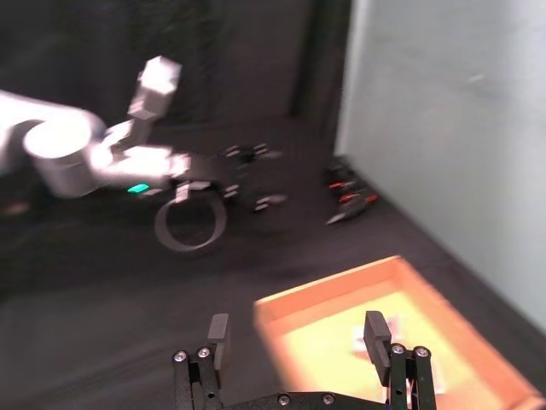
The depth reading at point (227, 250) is 482 millimetres.
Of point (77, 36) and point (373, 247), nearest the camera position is point (373, 247).
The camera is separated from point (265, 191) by 613 millimetres.
